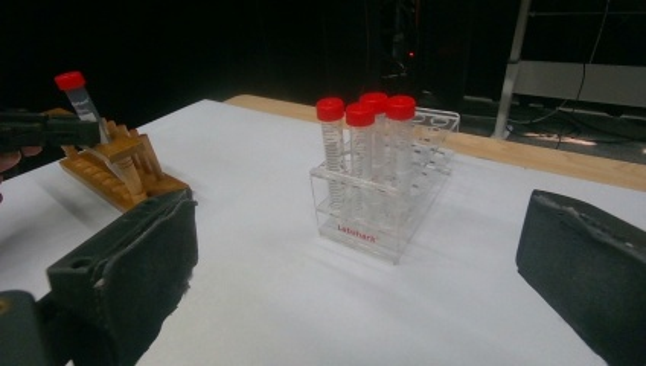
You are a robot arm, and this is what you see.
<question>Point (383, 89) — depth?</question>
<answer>176.6 centimetres.</answer>
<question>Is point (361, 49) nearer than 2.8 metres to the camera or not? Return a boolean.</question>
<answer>True</answer>
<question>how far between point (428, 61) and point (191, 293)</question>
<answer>200.4 centimetres.</answer>
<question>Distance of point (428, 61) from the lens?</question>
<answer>195.3 centimetres.</answer>
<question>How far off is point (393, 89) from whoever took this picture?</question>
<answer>184.8 centimetres.</answer>
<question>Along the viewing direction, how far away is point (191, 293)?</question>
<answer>27.2 centimetres.</answer>
